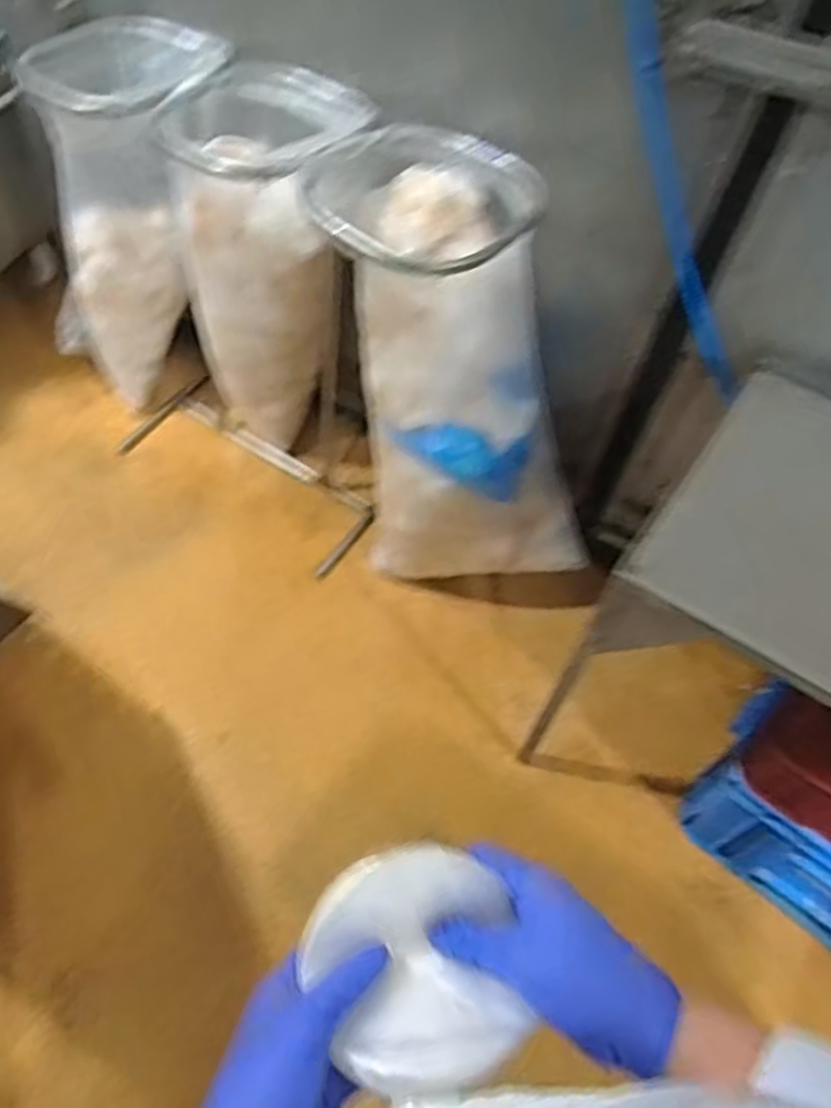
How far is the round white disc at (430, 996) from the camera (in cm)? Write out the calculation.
Endpoints: (384, 850), (448, 1099)
True size ≈ 13.4 cm
Size in pixels = √((448 − 384)² + (1099 − 850)²) = 257 px
Focal length ≈ 800 px
Depth = focal length × true size ÷ size in pixels = 800 × 13.4 ÷ 257 = 41.7 cm
